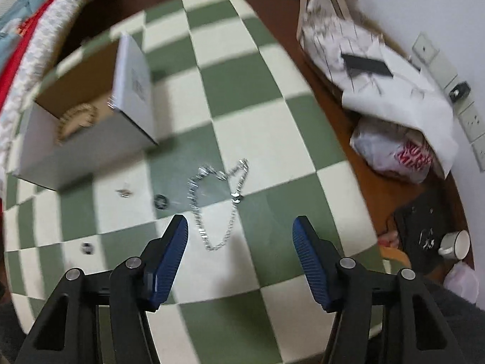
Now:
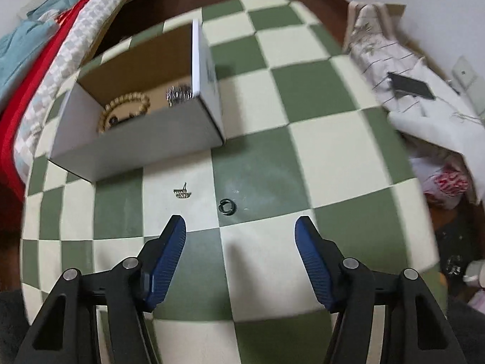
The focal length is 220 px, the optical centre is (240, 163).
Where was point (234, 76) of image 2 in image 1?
[168, 77]
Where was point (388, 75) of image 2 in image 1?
[341, 56]
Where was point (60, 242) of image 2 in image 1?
[37, 248]
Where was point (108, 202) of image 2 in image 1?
[70, 207]
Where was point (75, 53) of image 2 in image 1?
[36, 65]
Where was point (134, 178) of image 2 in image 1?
[88, 183]
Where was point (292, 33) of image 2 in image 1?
[224, 29]
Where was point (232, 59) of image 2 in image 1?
[168, 59]
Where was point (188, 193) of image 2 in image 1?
[129, 192]
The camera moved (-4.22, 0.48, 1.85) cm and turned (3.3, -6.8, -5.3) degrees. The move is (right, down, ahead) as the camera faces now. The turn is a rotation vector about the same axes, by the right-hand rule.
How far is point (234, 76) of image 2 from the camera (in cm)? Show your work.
In image 1: (168, 77)
Lens distortion: too large to triangulate
Estimated depth ~ 23.6 cm
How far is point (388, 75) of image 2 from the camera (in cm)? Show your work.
In image 1: (341, 56)
Lens distortion: too large to triangulate
Estimated depth ~ 45.8 cm
